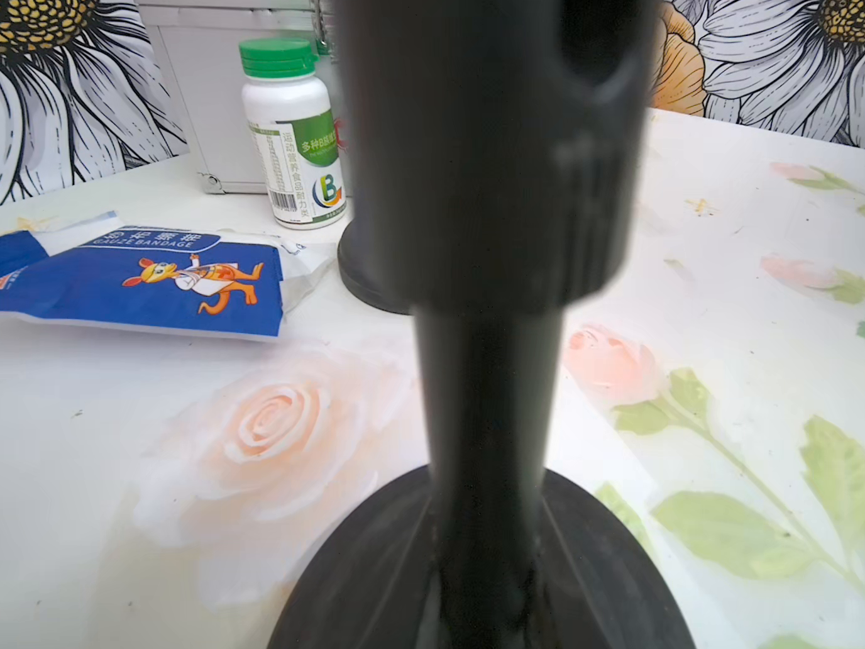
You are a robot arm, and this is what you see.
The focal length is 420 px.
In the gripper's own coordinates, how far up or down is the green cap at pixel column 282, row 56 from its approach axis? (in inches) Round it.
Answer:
Go 3 inches up.
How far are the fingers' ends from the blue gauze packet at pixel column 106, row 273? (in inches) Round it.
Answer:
8 inches from the fingertips.
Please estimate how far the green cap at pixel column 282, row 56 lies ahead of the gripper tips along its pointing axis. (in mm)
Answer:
Close to 219 millimeters.
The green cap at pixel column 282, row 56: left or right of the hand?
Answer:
Pretty sure it's left.
